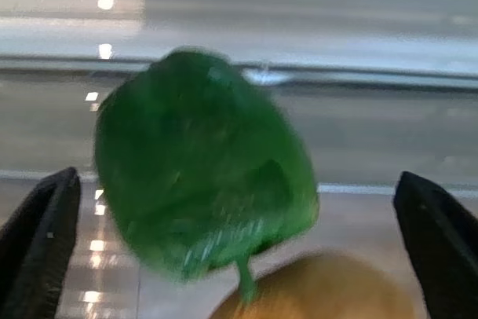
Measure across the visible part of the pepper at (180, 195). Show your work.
Actual size ≈ 6.9 cm
Opposite edges: (133, 251), (266, 96)
Size in pixels = √((266 - 133)² + (251 - 96)²) = 204 px
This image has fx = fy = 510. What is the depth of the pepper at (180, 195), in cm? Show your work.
Depth = focal length · actual size / size in pixels = 510 · 6.9 / 204 = 17.2 cm
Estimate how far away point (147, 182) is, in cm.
16.5
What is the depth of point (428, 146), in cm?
30.5
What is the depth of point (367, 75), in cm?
30.2
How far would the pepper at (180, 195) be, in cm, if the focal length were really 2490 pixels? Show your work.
Depth = focal length · actual size / size in pixels = 2490 · 6.9 / 204 = 84.2 cm
